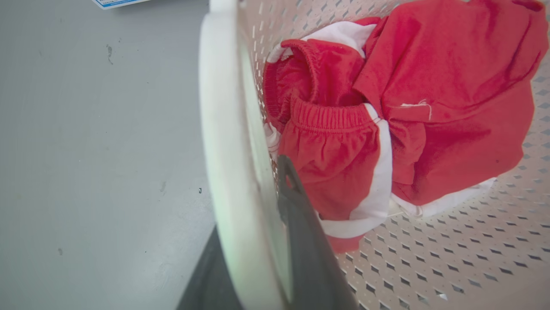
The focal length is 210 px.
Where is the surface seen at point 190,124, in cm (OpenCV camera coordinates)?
(-16.3, -4.7, 41.2)

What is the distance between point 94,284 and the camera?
1.319 feet

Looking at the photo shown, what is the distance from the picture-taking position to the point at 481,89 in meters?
0.20

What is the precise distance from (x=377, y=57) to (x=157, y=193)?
1.394 ft

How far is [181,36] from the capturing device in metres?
0.41

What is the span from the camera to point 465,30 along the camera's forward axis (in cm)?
20.7

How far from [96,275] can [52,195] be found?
184 millimetres

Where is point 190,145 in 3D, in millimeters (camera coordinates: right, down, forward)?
(-164, -6, 411)

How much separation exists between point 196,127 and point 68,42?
31.1 centimetres

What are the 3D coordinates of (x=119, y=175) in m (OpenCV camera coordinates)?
(-0.304, 0.051, 0.406)

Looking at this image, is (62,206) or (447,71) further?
(62,206)

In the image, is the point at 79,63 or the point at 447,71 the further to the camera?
the point at 79,63

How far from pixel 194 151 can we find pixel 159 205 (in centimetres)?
12.6

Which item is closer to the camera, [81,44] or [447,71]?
[447,71]

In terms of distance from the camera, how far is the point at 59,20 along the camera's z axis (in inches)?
15.51

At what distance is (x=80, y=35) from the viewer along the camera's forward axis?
39.8cm

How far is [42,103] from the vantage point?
1.297ft

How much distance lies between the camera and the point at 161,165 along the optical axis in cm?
40.8

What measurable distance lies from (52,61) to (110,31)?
0.13 meters

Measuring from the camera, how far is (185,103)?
41.2cm

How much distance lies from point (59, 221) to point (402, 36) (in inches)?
25.47
